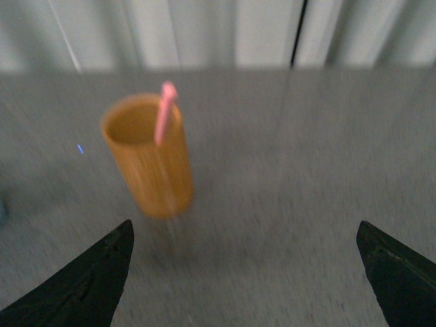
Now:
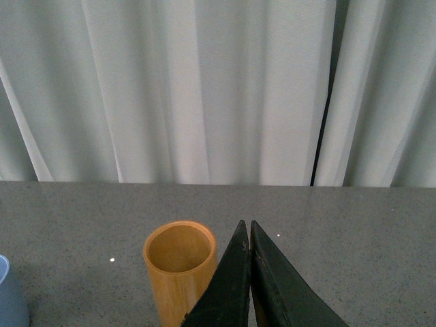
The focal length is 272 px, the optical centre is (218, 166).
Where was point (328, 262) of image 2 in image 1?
[302, 139]
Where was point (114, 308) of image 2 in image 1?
[88, 193]
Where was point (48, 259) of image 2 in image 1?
[10, 153]
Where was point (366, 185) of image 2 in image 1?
[350, 61]
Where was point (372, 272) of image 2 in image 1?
[344, 146]
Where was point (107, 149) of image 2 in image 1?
[52, 28]
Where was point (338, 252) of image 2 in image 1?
[313, 129]
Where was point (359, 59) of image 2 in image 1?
out of view
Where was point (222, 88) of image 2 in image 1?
out of view
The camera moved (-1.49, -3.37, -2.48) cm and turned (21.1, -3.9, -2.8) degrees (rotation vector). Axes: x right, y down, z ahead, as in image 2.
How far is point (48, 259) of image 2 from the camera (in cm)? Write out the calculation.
Match in image 1: (10, 153)
Lens distortion: small
Corrected for the turn = (10, 153) rotated by (-21.1, 3.9, 2.8) degrees = (28, 244)
Disparity in x = 28 - 48 = -20 px
Pixels from centre = 28 - 218 = -190 px
Depth = (focal length · move right - pixels from centre · move ahead) / disparity = (272 · (-1.49) - (-190) · (-2.48)) / (-20) = (-405.28 - 471.2) / (-20) = -876.48 / (-20) = 43.8 cm
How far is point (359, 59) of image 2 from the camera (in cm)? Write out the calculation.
Match in image 1: out of view, so can't triangulate
Depth by eye ≈ 47.7 cm
